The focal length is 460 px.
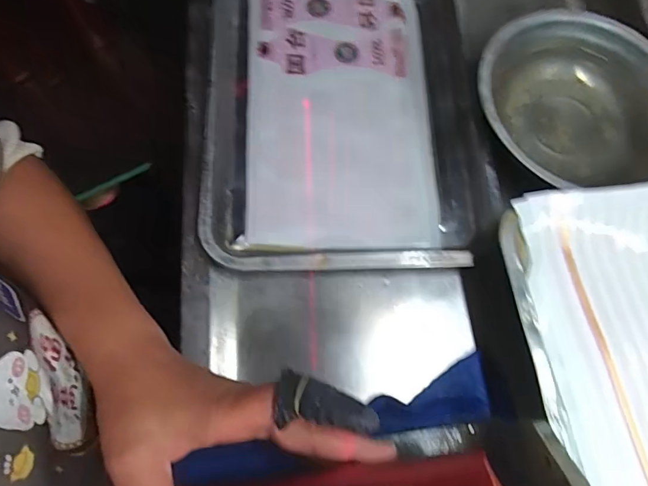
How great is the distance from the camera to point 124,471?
23.3 cm

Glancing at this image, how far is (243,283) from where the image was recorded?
0.386m

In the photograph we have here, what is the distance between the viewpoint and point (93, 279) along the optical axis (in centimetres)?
32.7

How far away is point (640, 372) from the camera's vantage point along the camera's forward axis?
34.0 cm

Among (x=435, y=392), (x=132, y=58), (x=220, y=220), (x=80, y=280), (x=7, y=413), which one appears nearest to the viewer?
(x=7, y=413)

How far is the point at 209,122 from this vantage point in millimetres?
416

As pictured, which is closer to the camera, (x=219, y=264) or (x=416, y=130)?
(x=219, y=264)

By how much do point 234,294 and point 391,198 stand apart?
0.162 metres

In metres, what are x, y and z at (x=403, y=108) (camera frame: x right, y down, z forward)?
(0.080, -0.134, 0.451)

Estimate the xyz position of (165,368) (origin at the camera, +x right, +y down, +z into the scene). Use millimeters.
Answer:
(-91, 73, 276)

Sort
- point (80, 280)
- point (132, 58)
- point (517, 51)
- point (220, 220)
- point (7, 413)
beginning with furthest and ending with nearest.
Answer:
1. point (132, 58)
2. point (517, 51)
3. point (220, 220)
4. point (80, 280)
5. point (7, 413)

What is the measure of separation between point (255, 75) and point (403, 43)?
0.157 metres

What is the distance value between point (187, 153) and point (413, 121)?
214mm

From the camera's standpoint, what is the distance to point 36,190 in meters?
0.360

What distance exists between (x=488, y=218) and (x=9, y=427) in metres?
0.355

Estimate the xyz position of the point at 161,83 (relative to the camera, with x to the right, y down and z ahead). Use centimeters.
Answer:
(-24.4, -24.3, 71.6)

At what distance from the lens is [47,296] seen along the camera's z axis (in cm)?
30.9

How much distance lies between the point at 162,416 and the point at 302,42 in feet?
1.253

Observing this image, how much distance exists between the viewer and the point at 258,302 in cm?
37.9

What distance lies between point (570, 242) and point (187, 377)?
28.1cm

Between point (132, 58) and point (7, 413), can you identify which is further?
point (132, 58)

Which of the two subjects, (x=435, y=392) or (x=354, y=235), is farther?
(x=354, y=235)

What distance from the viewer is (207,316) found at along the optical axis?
1.210 feet
